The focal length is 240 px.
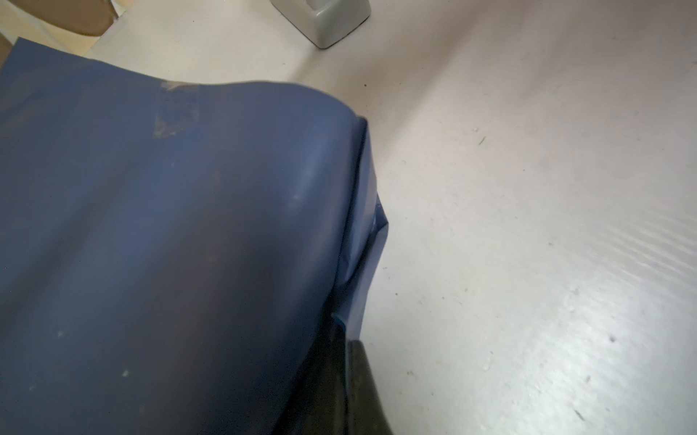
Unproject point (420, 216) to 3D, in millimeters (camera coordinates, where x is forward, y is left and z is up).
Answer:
(142, -43, 0)

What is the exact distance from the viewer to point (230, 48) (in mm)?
242

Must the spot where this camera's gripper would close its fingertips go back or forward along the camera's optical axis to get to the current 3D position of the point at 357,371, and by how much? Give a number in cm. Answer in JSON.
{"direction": "back", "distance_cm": 2.0}

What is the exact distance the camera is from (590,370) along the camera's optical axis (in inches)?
4.07

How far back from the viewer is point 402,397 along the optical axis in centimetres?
11.7

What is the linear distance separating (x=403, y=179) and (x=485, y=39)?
11.4cm

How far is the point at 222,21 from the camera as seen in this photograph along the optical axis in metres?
0.26

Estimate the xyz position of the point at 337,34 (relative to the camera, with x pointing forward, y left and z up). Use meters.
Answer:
(0.191, 0.007, 0.135)

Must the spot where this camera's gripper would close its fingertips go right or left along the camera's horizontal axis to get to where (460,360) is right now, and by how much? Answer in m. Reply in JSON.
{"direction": "right", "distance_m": 0.055}

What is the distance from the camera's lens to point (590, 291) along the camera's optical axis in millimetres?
112

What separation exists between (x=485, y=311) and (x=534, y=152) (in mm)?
88

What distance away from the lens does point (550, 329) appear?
4.37 inches

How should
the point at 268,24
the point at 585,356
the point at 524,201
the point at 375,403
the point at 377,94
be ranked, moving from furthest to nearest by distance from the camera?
1. the point at 268,24
2. the point at 377,94
3. the point at 524,201
4. the point at 585,356
5. the point at 375,403

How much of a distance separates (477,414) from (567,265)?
78 millimetres

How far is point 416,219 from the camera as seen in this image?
0.465 feet

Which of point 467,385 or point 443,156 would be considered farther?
point 443,156

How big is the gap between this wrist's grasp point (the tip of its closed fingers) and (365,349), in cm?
3.7

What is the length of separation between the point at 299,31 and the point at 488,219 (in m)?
0.22

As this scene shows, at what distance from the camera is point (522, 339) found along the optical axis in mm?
112

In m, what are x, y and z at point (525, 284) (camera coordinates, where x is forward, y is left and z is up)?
(0.119, -0.088, -0.031)

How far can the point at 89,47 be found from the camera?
0.33 meters

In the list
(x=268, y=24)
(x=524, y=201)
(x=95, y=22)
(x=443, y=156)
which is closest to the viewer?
(x=524, y=201)

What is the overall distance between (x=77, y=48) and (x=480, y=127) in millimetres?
497

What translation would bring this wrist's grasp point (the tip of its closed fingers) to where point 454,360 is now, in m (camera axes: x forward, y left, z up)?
(0.022, -0.052, -0.014)

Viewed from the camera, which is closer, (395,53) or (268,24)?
(395,53)

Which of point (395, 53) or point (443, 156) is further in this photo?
point (395, 53)

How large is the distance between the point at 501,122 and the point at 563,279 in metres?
0.09
